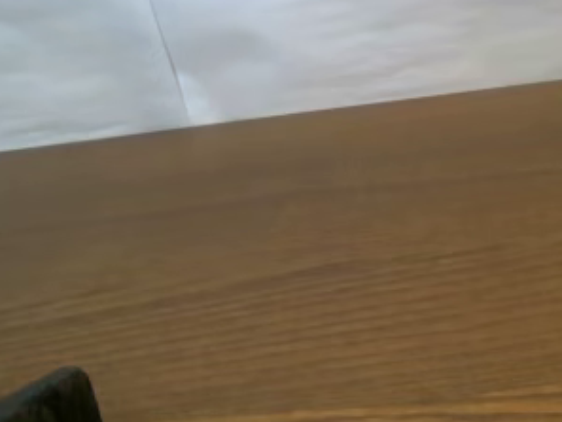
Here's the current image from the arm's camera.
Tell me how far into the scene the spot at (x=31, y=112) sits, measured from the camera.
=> 70.1 centimetres
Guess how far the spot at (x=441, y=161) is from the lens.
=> 50.0 centimetres
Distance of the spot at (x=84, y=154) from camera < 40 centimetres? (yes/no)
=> no
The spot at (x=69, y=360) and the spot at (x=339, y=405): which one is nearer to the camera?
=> the spot at (x=339, y=405)
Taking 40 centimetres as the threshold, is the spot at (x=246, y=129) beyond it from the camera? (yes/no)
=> yes
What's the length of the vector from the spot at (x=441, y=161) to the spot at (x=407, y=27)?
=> 15.8 centimetres
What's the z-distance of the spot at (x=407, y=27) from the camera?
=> 58.1 centimetres
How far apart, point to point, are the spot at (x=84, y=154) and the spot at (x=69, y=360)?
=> 31.7 centimetres
